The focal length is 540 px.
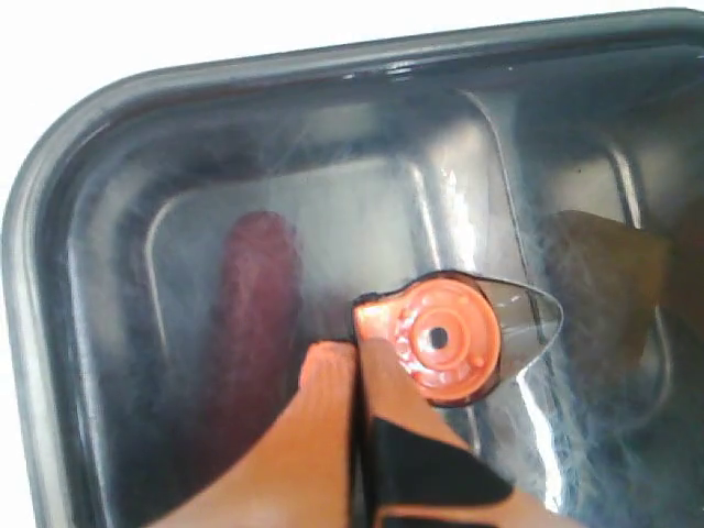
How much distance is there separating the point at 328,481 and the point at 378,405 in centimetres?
2.3

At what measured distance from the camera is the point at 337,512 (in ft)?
0.20

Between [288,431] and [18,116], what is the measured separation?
0.470ft

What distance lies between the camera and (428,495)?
6.4 cm

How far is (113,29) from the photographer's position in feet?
0.58

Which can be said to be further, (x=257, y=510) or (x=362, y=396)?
(x=362, y=396)

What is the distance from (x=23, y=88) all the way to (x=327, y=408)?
146 mm

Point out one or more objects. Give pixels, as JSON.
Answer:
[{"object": "red sausage", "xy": [254, 282]}, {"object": "valve", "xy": [440, 338]}]

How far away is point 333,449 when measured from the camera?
76mm

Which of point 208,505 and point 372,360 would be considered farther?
point 372,360

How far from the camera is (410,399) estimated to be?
0.297 ft

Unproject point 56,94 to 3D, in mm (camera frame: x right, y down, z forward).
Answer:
(-92, -45, 171)

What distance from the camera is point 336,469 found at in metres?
0.07

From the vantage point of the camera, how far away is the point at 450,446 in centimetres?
7.7

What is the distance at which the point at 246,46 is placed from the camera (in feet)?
0.62

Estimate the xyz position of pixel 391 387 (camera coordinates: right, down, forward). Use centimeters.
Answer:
(0.7, 2.6, 9.4)

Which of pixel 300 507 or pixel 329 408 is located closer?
pixel 300 507
